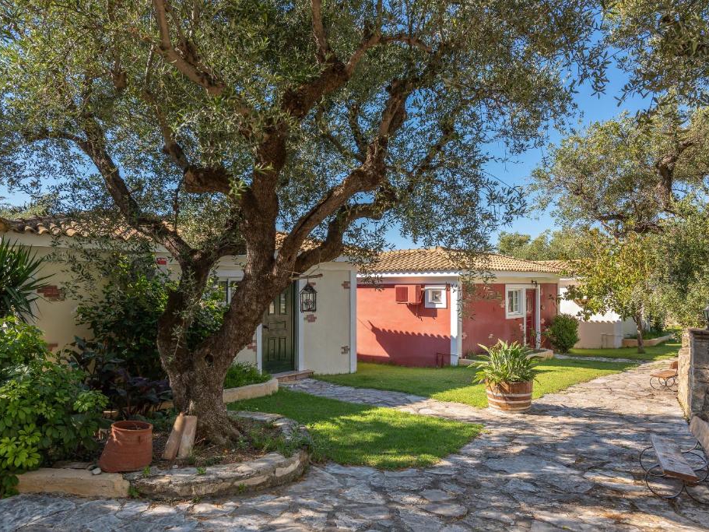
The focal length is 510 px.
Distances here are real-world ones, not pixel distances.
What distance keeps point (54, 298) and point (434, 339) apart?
35.7ft

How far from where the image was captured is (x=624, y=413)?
9293 millimetres

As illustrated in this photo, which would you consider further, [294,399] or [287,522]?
[294,399]

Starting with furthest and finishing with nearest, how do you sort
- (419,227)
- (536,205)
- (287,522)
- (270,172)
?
(536,205) > (419,227) > (270,172) > (287,522)

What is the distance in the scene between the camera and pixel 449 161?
610 cm

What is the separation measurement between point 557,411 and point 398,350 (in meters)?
7.81

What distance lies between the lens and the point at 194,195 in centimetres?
661

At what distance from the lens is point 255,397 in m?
9.83

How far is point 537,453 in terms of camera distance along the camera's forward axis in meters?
6.80

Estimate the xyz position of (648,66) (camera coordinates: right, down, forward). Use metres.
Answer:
(3.01, -2.04, 5.21)

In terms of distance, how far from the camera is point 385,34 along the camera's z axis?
19.0ft

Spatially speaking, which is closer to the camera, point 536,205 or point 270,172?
point 270,172

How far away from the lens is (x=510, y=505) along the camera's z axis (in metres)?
5.09

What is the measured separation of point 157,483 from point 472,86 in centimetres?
557

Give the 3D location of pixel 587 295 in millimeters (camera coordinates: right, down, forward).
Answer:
(8405, 1069, 18388)

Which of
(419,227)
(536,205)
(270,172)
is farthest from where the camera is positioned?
(536,205)

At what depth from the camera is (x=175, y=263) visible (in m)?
9.98

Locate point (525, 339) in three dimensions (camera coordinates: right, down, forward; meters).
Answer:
(6.23, 2.66, 18.51)

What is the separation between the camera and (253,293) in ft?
19.6

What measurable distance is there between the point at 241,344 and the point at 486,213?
350 centimetres

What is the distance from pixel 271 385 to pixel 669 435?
274 inches

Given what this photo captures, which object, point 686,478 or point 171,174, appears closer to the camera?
point 686,478

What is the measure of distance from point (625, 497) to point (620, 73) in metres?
4.58
